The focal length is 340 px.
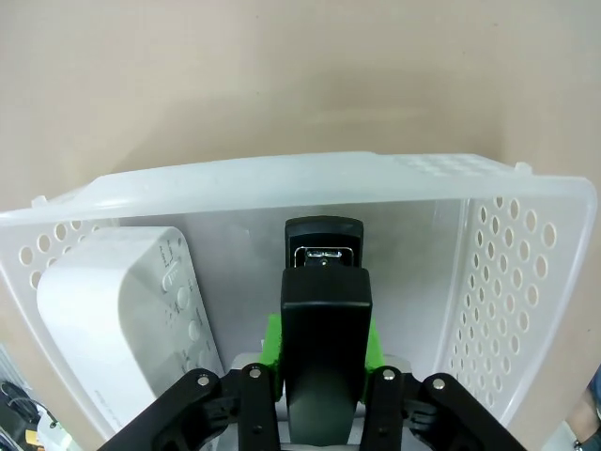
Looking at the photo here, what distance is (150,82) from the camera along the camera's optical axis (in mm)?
140

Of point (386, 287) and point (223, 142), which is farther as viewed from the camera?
point (386, 287)

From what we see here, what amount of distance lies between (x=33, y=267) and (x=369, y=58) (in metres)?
0.170

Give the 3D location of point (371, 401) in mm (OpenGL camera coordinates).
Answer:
(23, -55, -100)

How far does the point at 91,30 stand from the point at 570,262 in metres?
0.228

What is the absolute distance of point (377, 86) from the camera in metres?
0.136

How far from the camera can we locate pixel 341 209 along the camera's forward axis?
0.161m

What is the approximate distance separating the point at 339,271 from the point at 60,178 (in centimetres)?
16.8

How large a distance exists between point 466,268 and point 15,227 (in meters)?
0.210

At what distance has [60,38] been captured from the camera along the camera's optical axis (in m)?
0.129

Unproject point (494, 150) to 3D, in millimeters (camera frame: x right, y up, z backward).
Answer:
(93, 40, -143)

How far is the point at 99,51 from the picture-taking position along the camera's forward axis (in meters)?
0.133

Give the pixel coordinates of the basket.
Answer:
(282, 183)

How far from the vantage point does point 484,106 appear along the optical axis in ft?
0.443

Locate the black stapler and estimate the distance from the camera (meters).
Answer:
(324, 282), 0.109 meters

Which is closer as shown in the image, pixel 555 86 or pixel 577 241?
pixel 577 241

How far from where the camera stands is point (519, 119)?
0.135 metres

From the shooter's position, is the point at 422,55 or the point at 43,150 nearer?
the point at 422,55

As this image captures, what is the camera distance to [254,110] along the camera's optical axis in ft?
0.474
